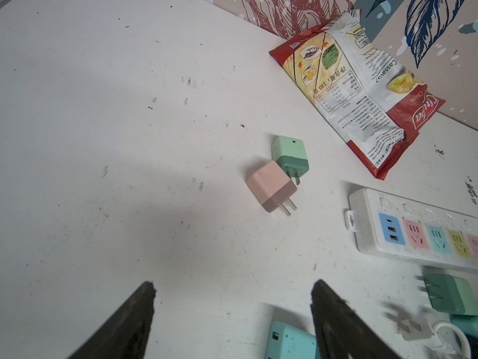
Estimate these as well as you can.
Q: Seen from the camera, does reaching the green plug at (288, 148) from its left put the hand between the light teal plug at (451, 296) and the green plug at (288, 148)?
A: No.
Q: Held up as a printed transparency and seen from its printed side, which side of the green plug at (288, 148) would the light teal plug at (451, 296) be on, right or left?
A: Right.
